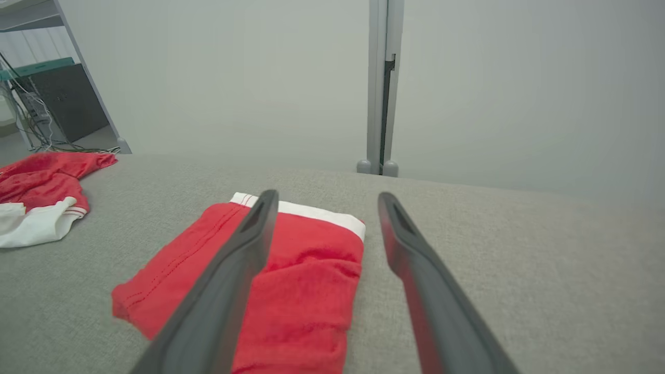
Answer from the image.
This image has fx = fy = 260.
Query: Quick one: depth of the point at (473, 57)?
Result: ~48.5 cm
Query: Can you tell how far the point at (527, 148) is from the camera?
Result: ~53.8 cm
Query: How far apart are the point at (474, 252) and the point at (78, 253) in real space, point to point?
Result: ~41.3 cm
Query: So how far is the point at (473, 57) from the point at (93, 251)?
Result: ~66.2 cm
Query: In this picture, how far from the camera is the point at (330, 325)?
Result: ~16.0 cm
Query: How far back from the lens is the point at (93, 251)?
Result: ~26.5 cm
